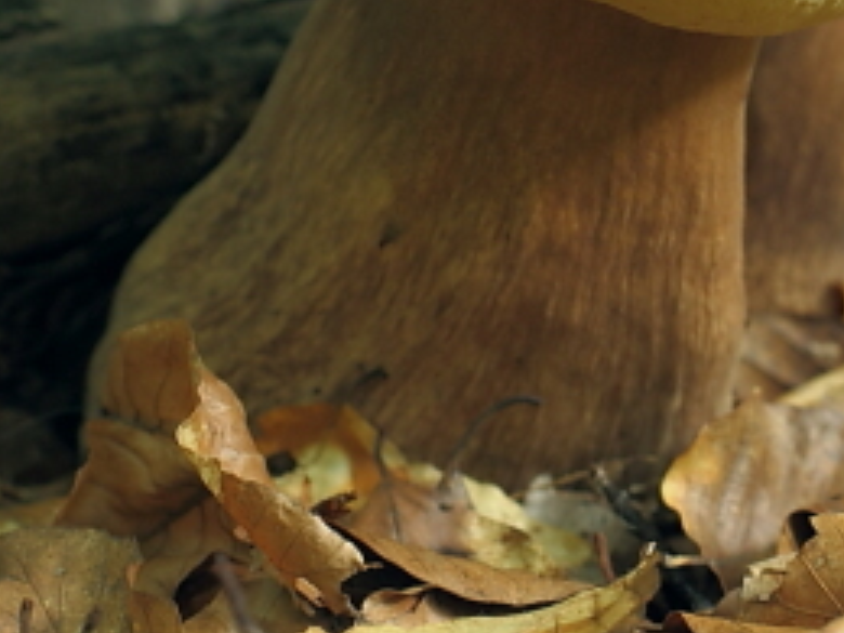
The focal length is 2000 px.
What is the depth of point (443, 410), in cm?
35.8
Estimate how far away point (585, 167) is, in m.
0.346
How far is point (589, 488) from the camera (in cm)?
36.5
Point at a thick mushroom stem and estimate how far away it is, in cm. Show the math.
Location: (472, 219)
Opposite edges: (173, 212), (738, 219)
Apparent size = sqrt((738 - 173)^2 + (219 - 212)^2) = 565 px
Actual size ≈ 10.0 cm
Distance from the camera = focal length * actual size / apparent size = 2000 * 10.0 / 565 = 35.4 cm
